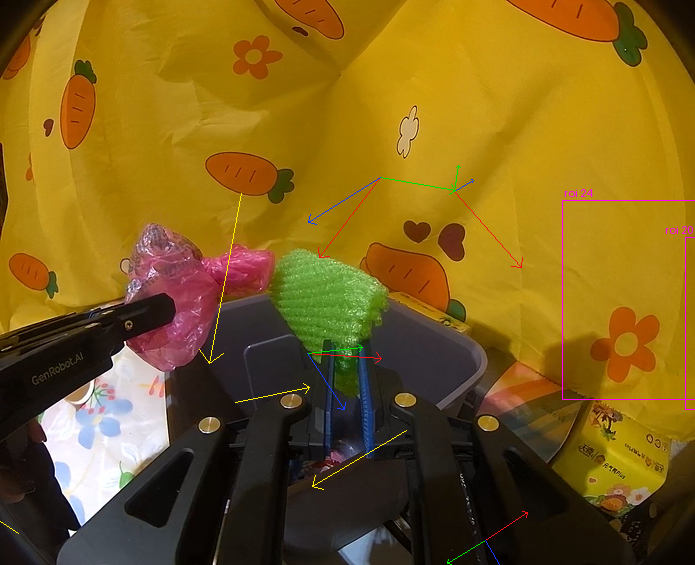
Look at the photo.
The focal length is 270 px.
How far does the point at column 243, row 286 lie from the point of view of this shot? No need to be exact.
7 inches
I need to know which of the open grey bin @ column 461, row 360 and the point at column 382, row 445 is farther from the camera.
The open grey bin @ column 461, row 360
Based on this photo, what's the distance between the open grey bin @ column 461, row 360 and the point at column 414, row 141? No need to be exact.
10 inches
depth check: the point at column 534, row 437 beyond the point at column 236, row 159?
No
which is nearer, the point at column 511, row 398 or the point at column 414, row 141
The point at column 511, row 398
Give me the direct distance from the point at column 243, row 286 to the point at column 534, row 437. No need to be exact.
12 inches
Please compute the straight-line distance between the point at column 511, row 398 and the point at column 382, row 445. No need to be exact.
9 inches
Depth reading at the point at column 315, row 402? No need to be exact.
3 inches
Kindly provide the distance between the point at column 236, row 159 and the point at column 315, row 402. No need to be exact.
18 inches
